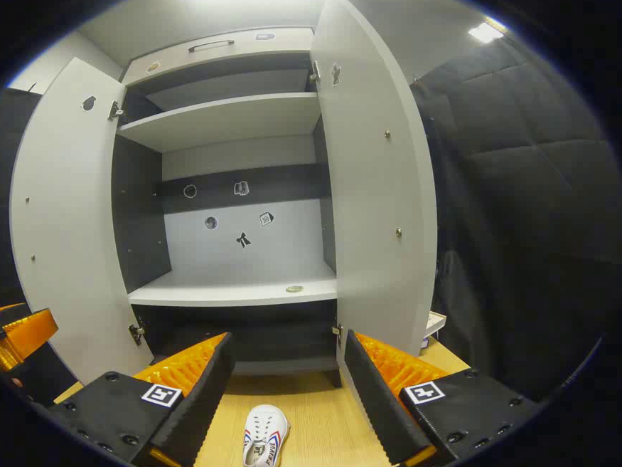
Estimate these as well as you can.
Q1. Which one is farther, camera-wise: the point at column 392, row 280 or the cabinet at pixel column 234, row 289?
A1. The cabinet at pixel column 234, row 289.

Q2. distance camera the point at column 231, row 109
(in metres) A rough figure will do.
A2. Approximately 0.41 metres.

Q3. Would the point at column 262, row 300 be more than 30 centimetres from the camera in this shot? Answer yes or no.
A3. Yes.

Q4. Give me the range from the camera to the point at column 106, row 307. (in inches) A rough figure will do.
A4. Approximately 11 inches.

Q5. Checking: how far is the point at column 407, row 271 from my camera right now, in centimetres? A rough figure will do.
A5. Approximately 18 centimetres.

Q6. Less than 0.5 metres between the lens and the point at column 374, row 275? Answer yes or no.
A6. Yes.

